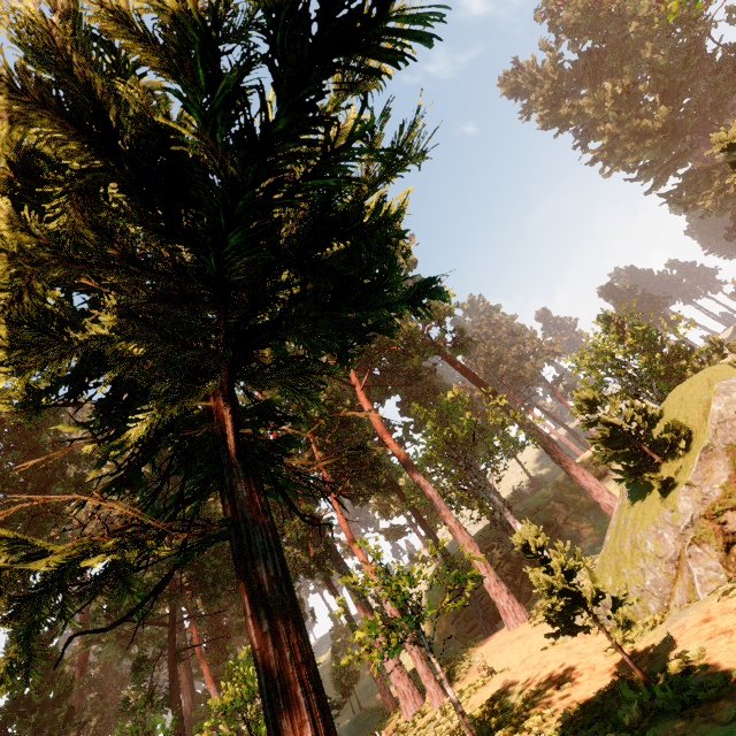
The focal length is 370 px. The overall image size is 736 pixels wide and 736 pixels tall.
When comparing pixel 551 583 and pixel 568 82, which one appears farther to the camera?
pixel 568 82

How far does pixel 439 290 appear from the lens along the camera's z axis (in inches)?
201

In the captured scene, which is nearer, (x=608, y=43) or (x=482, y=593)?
(x=482, y=593)

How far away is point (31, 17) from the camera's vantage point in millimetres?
1256

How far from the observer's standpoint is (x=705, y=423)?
1143cm

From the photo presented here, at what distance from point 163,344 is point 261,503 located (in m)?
1.40

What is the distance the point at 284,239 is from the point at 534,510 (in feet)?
155

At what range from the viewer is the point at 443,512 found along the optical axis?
24500 mm

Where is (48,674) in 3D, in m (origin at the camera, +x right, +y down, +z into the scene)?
(-28.94, 27.80, 33.38)

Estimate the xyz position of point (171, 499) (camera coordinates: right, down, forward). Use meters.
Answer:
(-2.78, 1.87, 5.21)

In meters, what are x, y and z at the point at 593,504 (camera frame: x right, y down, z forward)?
(25.20, 15.19, 41.03)

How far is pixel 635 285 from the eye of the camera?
74312 millimetres

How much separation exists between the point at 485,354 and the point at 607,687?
61270mm

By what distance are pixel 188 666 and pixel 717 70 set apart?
9753 centimetres

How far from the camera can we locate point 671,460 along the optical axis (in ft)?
40.3

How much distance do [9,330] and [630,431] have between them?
1663 centimetres

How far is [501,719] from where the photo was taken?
10.1 metres

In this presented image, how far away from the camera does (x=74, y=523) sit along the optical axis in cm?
4588

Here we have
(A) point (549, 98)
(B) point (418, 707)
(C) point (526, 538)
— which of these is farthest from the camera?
(A) point (549, 98)

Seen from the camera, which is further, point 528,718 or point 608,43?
point 608,43

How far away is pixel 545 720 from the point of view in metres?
9.10

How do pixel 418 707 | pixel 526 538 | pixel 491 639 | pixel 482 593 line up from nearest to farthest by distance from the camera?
pixel 526 538 < pixel 418 707 < pixel 491 639 < pixel 482 593

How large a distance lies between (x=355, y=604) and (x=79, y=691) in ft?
148
